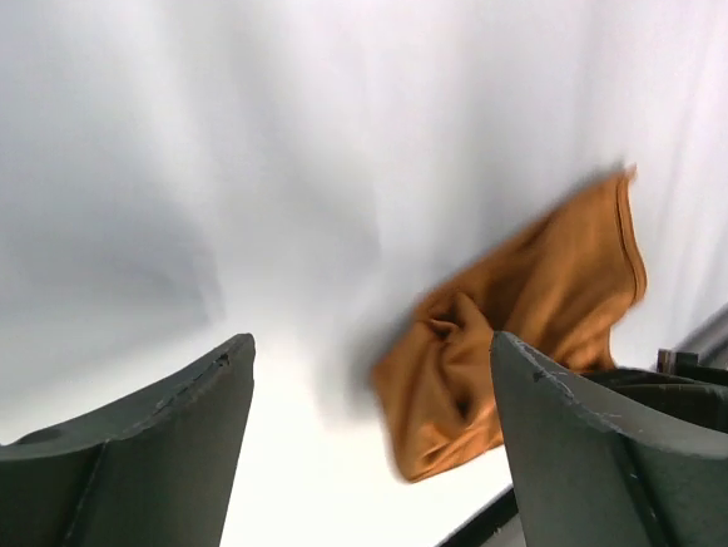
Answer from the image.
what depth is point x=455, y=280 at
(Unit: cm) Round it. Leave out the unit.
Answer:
21
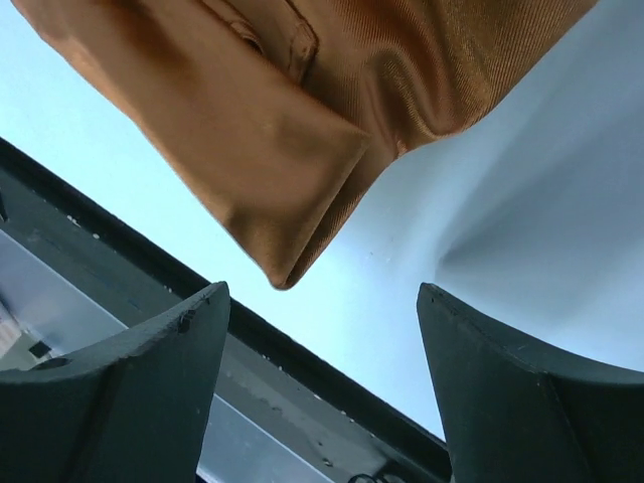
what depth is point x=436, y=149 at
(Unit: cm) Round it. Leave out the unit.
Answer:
13
